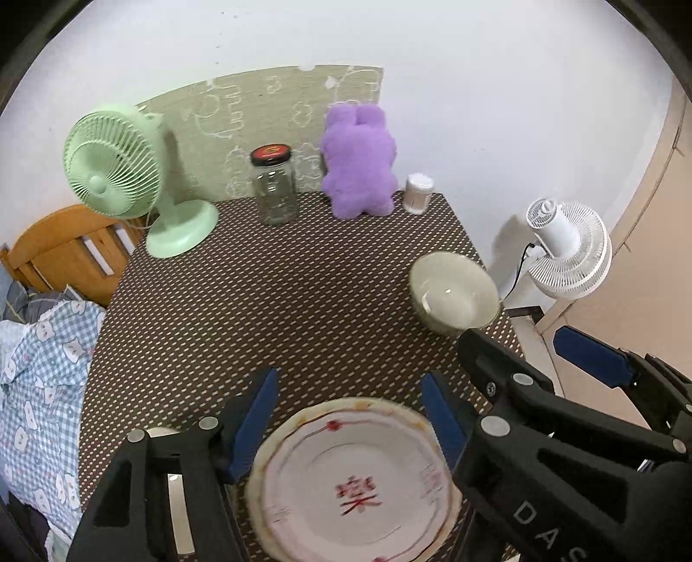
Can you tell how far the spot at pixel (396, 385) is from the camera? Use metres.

0.303 metres

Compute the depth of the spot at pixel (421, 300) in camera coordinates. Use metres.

0.293 metres

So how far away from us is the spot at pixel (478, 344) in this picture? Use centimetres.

9.5 centimetres

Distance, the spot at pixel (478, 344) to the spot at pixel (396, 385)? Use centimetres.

22.5 centimetres

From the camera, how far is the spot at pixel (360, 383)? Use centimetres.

30.4 centimetres

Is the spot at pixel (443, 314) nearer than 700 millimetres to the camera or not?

yes

